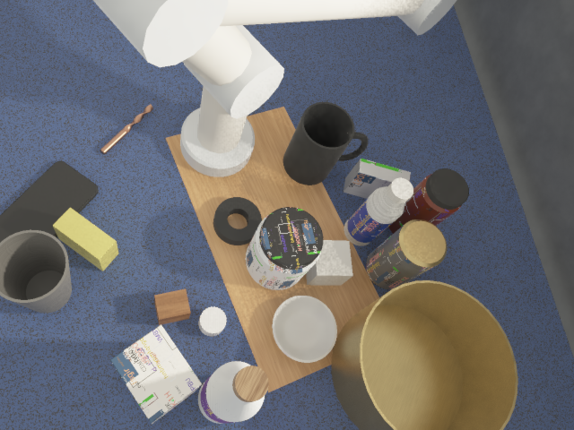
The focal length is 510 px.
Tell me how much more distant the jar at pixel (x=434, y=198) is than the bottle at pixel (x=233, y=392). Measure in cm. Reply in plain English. That's about 22.6cm.
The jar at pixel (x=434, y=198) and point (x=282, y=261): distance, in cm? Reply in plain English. Approximately 22.3cm.
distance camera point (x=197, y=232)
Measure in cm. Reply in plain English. The camera is 73.3cm from point (x=197, y=232).
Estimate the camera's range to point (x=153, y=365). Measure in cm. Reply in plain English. It's 53.3cm away.
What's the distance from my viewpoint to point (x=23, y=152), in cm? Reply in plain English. 71.7cm.
